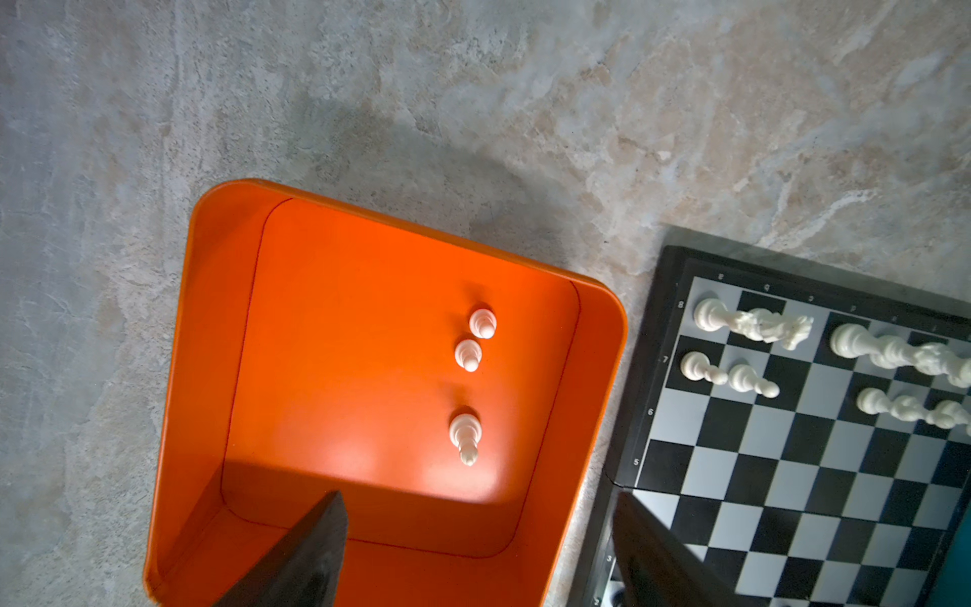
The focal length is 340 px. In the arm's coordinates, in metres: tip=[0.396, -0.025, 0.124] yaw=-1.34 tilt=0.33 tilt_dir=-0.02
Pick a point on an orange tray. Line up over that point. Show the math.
Orange tray: pixel (328, 300)
Spot straight below the gripper: (459, 374)
Gap right in the picture: about -0.073 m
Gap up in the picture: about 0.043 m
Picture right, in the arm's axes = (cos(yaw), sin(yaw)) = (cos(-1.34), sin(-1.34)) = (0.229, -0.973)
Picture up, in the arm's axes = (-sin(yaw), cos(yaw)) = (0.973, 0.229)
Move = gap right * picture right + gap up * picture up = -0.073 * (0.229, -0.973) + 0.043 * (0.973, 0.229) = (0.025, 0.081) m
Target = tip + move = (0.396, -0.025) + (0.025, 0.081) = (0.421, 0.056) m
Length of the move = sqrt(0.025^2 + 0.081^2) = 0.085 m
Already lined up (within 0.02 m)? 0.085 >= 0.02, so no
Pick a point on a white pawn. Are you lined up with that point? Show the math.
White pawn: pixel (699, 370)
Spot straight below the gripper: (459, 374)
Gap right in the picture: about 0.137 m
Gap up in the picture: about 0.004 m
Picture right, in the arm's axes = (cos(yaw), sin(yaw)) = (cos(-1.34), sin(-1.34)) = (0.229, -0.973)
Picture up, in the arm's axes = (-sin(yaw), cos(yaw)) = (0.973, 0.229)
Move = gap right * picture right + gap up * picture up = 0.137 * (0.229, -0.973) + 0.004 * (0.973, 0.229) = (0.035, -0.132) m
Target = tip + move = (0.396, -0.025) + (0.035, -0.132) = (0.431, -0.157) m
Length of the move = sqrt(0.035^2 + (-0.132)^2) = 0.137 m
Lined up (within 0.02 m)? 0.137 >= 0.02, so no
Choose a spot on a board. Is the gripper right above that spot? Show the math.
Board: pixel (814, 496)
Spot straight below the gripper: (459, 374)
Gap right in the picture: about 0.242 m
Gap up in the picture: about -0.088 m
Picture right, in the arm's axes = (cos(yaw), sin(yaw)) = (cos(-1.34), sin(-1.34)) = (0.229, -0.973)
Picture up, in the arm's axes = (-sin(yaw), cos(yaw)) = (0.973, 0.229)
Move = gap right * picture right + gap up * picture up = 0.242 * (0.229, -0.973) + (-0.088) * (0.973, 0.229) = (-0.030, -0.256) m
Target = tip + move = (0.396, -0.025) + (-0.030, -0.256) = (0.366, -0.281) m
Length of the move = sqrt((-0.030)^2 + (-0.256)^2) = 0.258 m
Lined up (within 0.02 m)? 0.258 >= 0.02, so no
